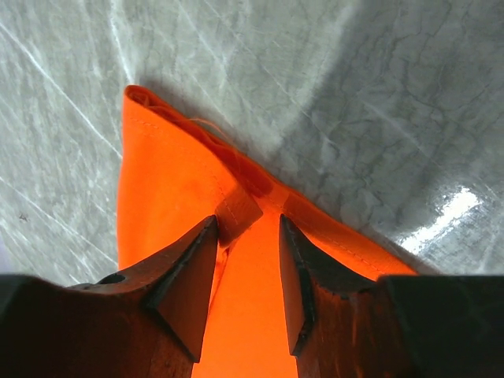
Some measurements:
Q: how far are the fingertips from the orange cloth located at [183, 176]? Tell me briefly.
Around 0.05 m to the orange cloth located at [183, 176].
